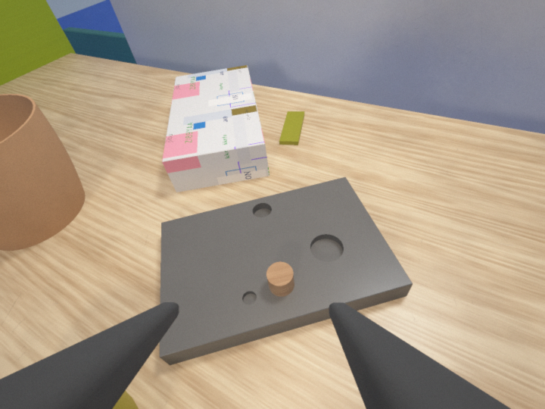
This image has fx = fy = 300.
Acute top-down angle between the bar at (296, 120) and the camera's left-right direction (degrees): 79 degrees
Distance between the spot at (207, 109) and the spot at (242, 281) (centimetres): 26 centimeters
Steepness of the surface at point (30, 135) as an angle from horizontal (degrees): 89 degrees
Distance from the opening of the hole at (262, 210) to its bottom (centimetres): 1 centimeter
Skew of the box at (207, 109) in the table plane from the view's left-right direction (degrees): 81 degrees
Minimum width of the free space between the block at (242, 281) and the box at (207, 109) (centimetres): 6 centimeters
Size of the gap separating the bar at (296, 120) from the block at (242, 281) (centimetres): 10 centimeters
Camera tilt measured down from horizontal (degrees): 47 degrees
